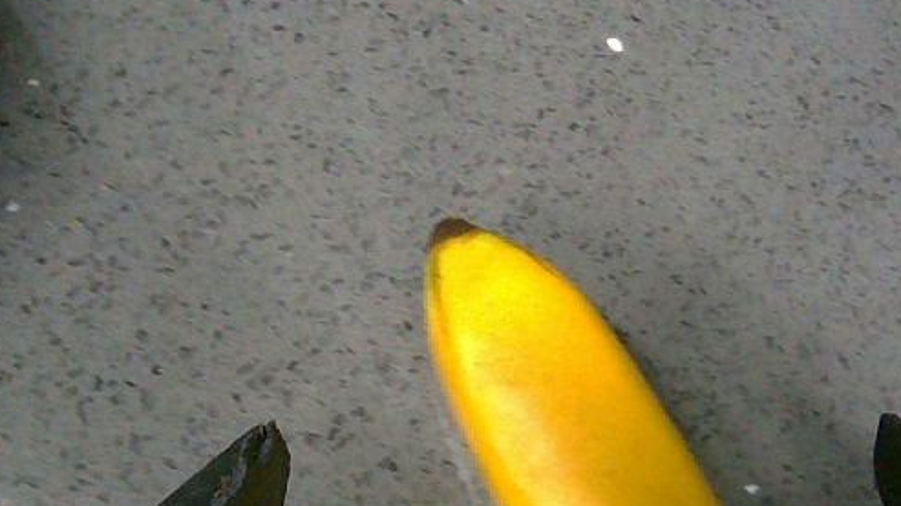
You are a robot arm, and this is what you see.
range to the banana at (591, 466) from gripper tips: 17 mm
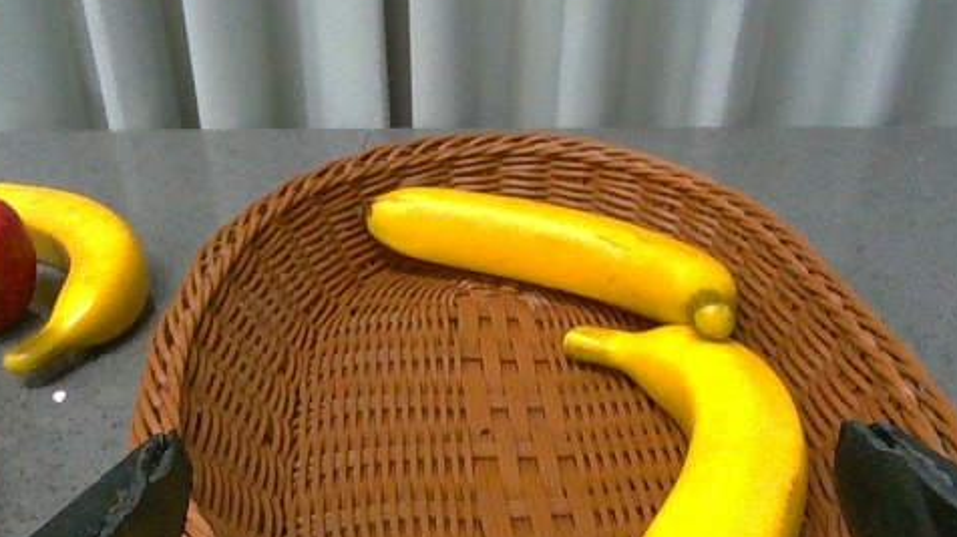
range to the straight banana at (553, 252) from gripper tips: 286 mm
